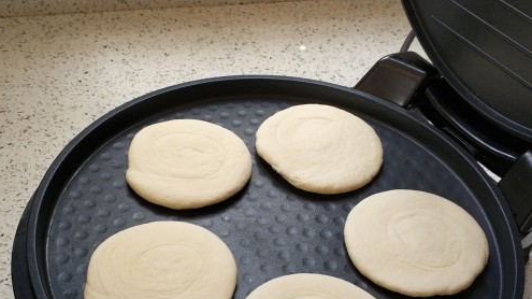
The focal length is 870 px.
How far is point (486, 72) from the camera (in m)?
0.611
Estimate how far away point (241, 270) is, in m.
0.566
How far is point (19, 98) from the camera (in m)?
0.736
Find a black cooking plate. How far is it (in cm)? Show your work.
Location: (262, 253)
Edges: (13, 261), (520, 292)
Size in the image = √((520 − 13)² + (292 − 261)²) = 508 px
Physical size ≈ 32.4 cm
Distance = focal length × physical size / size in the image = 870 × 32.4 / 508 = 55.5 cm
